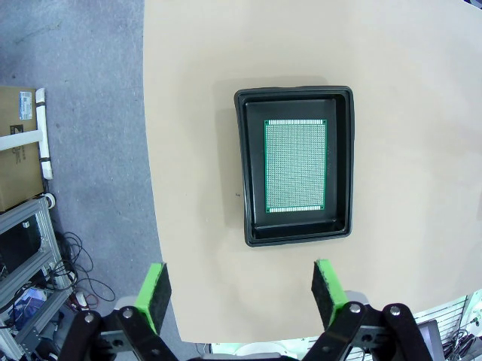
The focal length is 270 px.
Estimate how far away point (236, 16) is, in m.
0.29
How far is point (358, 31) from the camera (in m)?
0.29
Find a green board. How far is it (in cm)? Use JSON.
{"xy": [295, 142], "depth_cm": 33.0}
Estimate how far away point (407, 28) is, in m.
0.29
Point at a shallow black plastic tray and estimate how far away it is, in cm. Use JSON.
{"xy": [330, 103], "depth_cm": 31.5}
